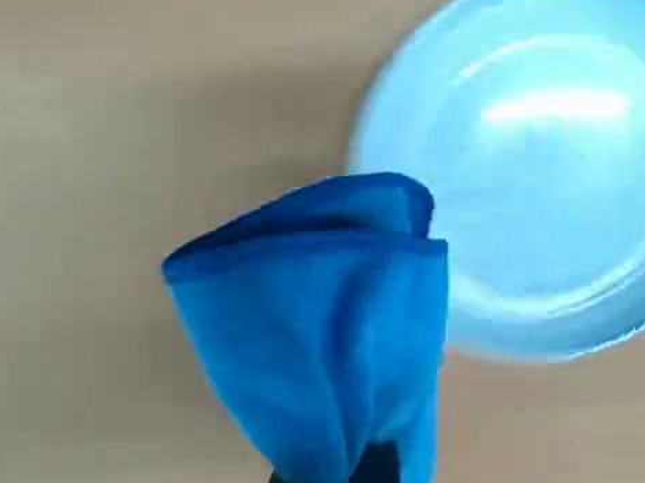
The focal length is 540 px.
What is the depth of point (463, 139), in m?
0.28
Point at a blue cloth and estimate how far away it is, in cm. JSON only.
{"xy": [310, 300], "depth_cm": 13.5}
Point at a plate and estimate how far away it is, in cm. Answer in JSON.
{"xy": [574, 110], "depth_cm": 26.7}
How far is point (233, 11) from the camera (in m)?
0.27
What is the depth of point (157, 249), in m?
0.32
